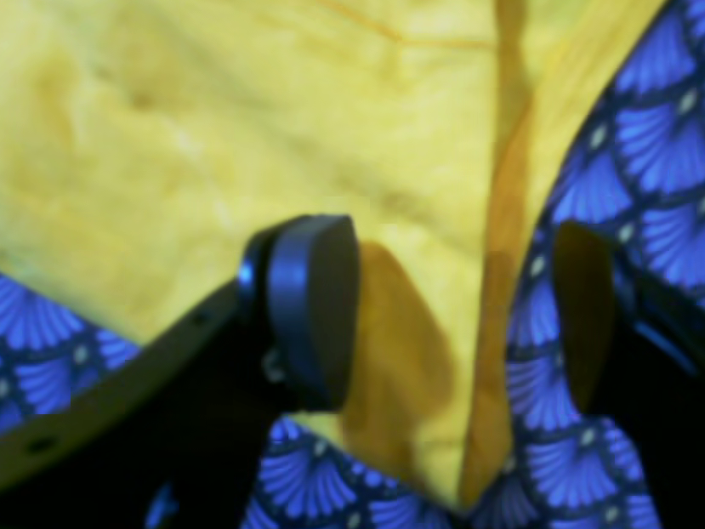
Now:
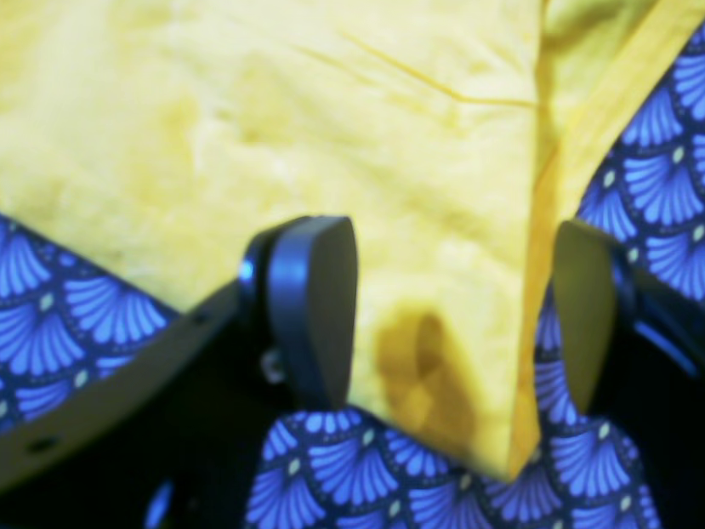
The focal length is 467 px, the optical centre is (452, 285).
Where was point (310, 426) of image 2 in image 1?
hidden
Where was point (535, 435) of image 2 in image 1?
[507, 442]
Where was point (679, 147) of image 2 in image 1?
[690, 91]
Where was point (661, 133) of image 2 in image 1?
[666, 73]
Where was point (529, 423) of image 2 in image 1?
[499, 430]
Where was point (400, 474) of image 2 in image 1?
[358, 486]
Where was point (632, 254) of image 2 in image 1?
[625, 233]
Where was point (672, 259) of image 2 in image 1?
[674, 236]
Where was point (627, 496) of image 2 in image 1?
[613, 507]
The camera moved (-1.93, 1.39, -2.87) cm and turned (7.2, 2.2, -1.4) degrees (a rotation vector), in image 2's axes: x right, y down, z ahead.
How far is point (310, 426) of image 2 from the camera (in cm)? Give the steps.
In image 1: hidden, so can't triangulate
Depth by eye: about 16.5 cm
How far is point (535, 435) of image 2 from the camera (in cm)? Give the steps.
In image 1: (507, 442)
Lens distortion: small
Corrected for the turn = (507, 442) rotated by (-7.2, -2.2, 1.4) degrees = (487, 511)
Parallax in y = 511 - 435 = 76 px
Pixels from centre = 511 - 285 = 226 px
Depth = (focal length * move down - pixels from centre * move ahead) / parallax = (467 * 1.39 - 226 * (-2.87)) / 76 = (649.13 - (-648.62)) / 76 = 1297.75 / 76 = 17.1 cm
